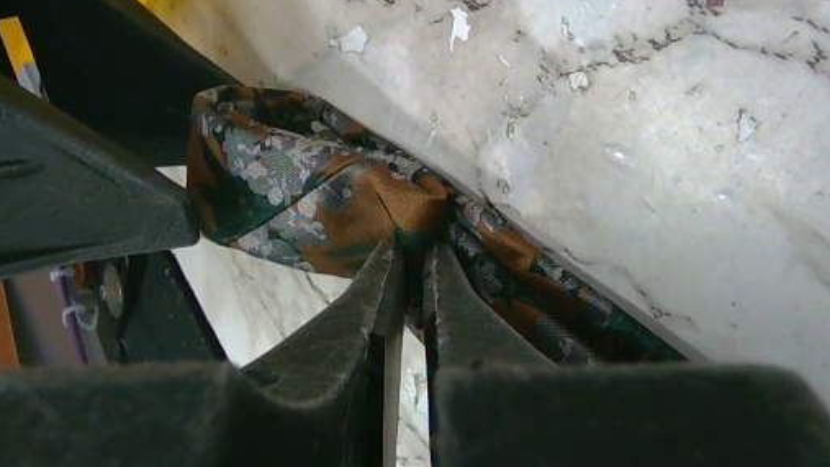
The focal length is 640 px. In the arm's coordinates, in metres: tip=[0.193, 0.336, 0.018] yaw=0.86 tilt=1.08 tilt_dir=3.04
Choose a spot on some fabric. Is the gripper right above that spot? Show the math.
Fabric: at (295, 184)
Going straight down, the gripper lands at: (448, 251)
Offset right in the picture ≈ -0.021 m
Offset up in the picture ≈ 0.018 m
Picture right, in the arm's axes = (cos(yaw), sin(yaw)) = (cos(0.86), sin(0.86)) = (0.652, 0.758)
Picture up, in the arm's axes = (-sin(yaw), cos(yaw)) = (-0.758, 0.652)
Move = offset right * picture right + offset up * picture up = -0.021 * (0.652, 0.758) + 0.018 * (-0.758, 0.652) = (-0.027, -0.004) m
Target = tip + move = (0.193, 0.336) + (-0.027, -0.004) = (0.166, 0.332) m
Length of the move = sqrt((-0.027)^2 + (-0.004)^2) = 0.027 m
Lined up (within 0.02 m)? 0.027 >= 0.02, so no
